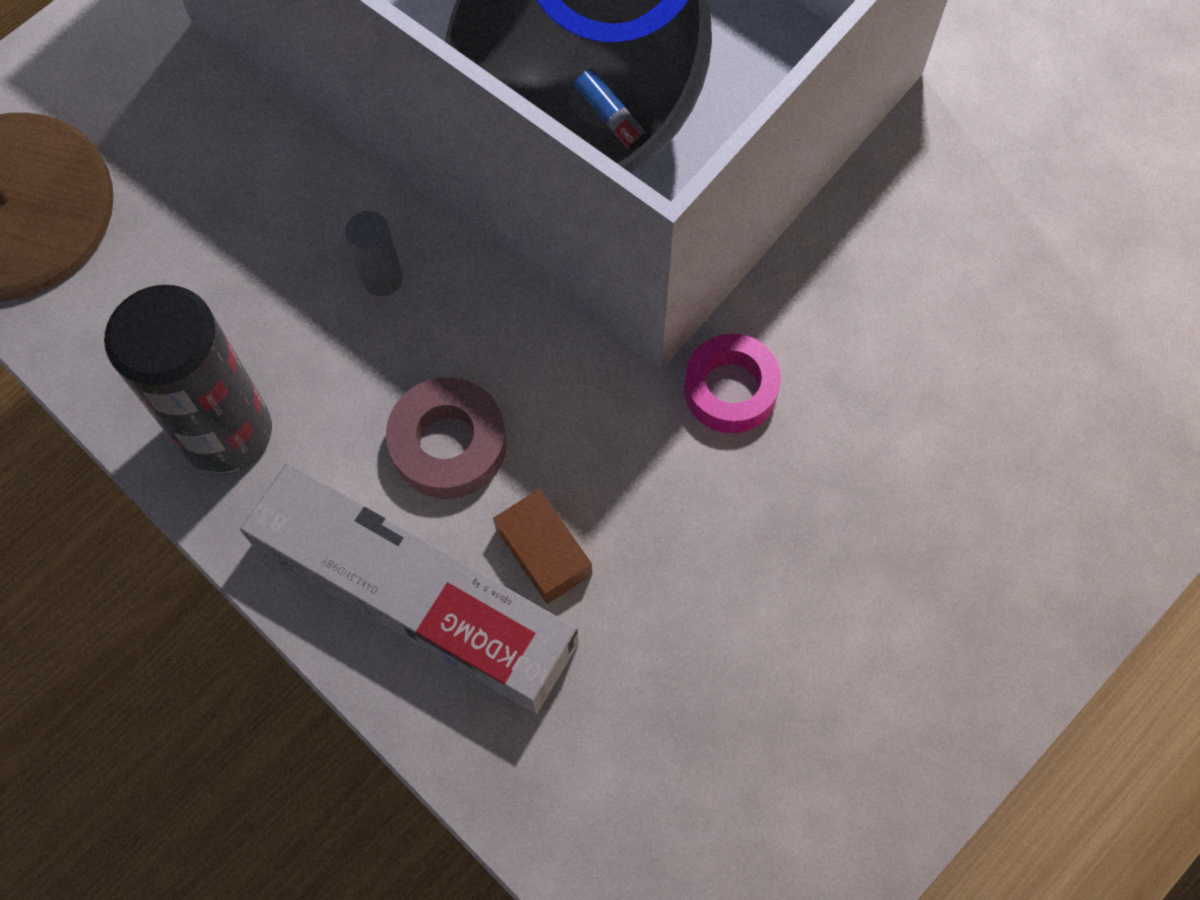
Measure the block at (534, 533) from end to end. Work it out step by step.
Actual span ≈ 5.4 cm
Edges: (514, 504), (571, 587)
Span in pixels = √((571 − 514)² + (587 − 504)²) = 101 px
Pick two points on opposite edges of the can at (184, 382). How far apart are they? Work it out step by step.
Actual span ≈ 5.0 cm
Edges: (145, 406), (234, 353)
Span in pixels = √((234 − 145)² + (406 − 353)²) = 104 px
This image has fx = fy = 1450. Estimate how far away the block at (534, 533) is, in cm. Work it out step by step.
Distance = focal length × actual span / span in pixels = 1450 × 5.4 / 101 = 77.5 cm
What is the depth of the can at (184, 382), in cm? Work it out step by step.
Distance = focal length × actual span / span in pixels = 1450 × 5.0 / 104 = 69.7 cm
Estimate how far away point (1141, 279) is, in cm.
84.7
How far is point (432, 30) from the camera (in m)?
0.908
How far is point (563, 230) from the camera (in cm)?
76.5
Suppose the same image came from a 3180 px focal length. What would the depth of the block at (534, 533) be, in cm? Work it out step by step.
Distance = focal length × actual span / span in pixels = 3180 × 5.4 / 101 = 170.0 cm
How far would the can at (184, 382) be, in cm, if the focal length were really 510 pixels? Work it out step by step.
Distance = focal length × actual span / span in pixels = 510 × 5.0 / 104 = 24.5 cm
